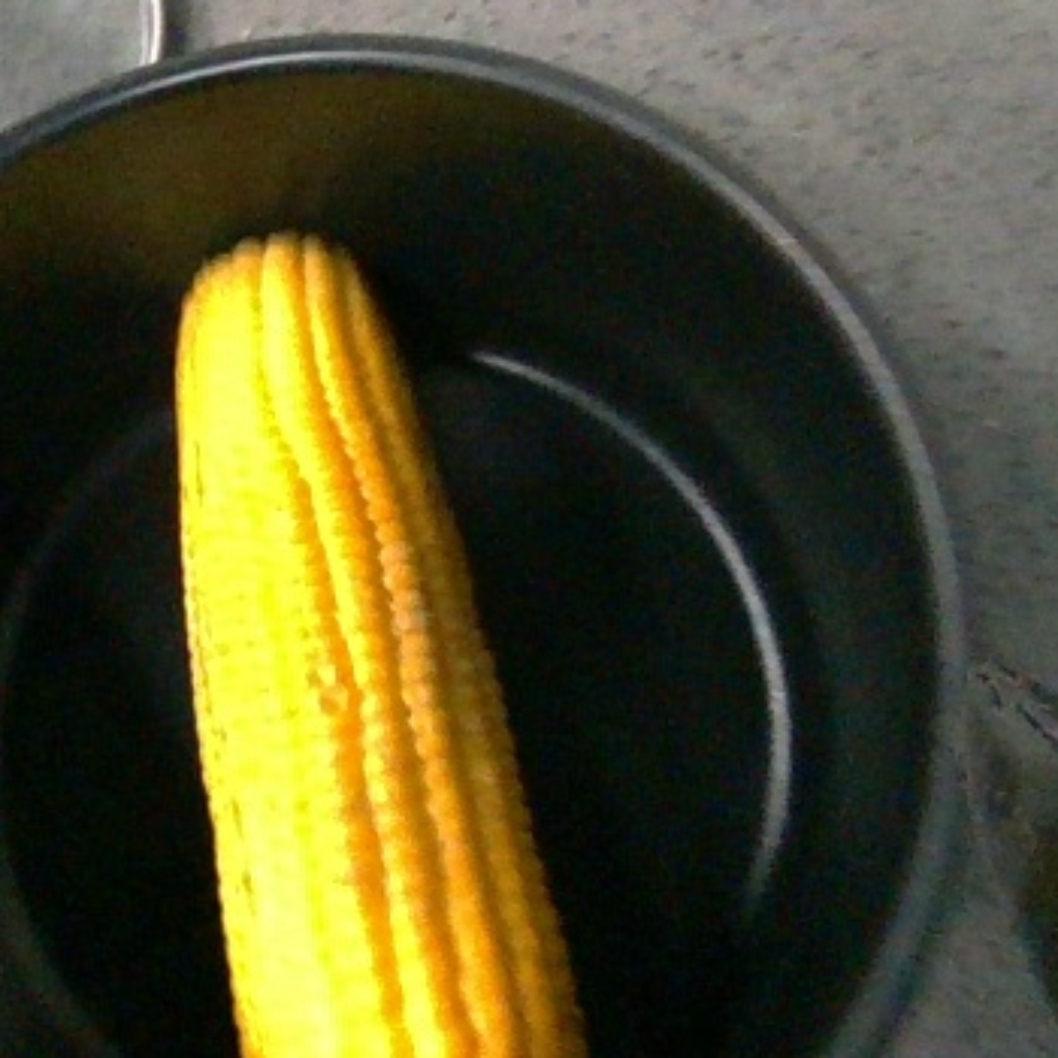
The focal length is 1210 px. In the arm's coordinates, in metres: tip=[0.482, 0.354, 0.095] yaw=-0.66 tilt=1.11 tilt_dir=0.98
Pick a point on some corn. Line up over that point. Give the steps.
Corn: pixel (403, 989)
Spot straight below the gripper: (480, 903)
Error right in the image ~ -0.011 m
Error up in the image ~ -0.011 m
Image right, in the arm's axes = (cos(yaw), sin(yaw)) = (cos(-0.66), sin(-0.66)) = (0.790, -0.613)
Image up, in the arm's axes = (-sin(yaw), cos(yaw)) = (0.613, 0.790)
Move = error right * image right + error up * image up = -0.011 * (0.790, -0.613) + (-0.011) * (0.613, 0.790) = (-0.015, -0.002) m
Target = tip + move = (0.482, 0.354) + (-0.015, -0.002) = (0.467, 0.352) m
Length of the move = sqrt((-0.015)**2 + (-0.002)**2) = 0.015 m
Lined up to begin with (within 0.02 m)? 0.015 < 0.02, so yes
